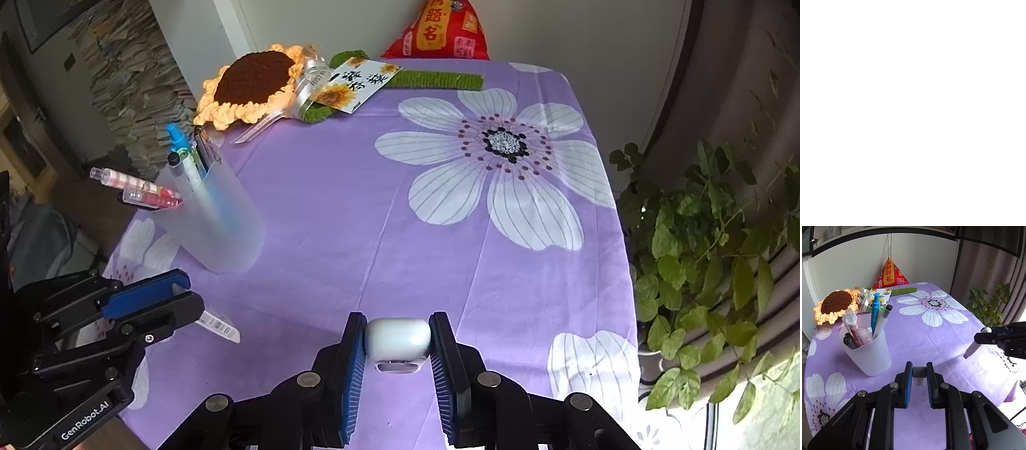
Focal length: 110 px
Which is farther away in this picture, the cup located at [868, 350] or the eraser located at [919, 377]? The cup
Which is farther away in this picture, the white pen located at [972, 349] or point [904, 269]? Point [904, 269]
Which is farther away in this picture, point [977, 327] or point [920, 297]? Point [920, 297]
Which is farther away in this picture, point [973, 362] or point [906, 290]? Point [906, 290]
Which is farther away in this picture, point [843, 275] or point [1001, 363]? Point [843, 275]
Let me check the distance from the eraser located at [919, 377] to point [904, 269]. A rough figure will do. 706 mm
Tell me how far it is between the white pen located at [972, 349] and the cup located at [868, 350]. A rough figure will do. 174 mm
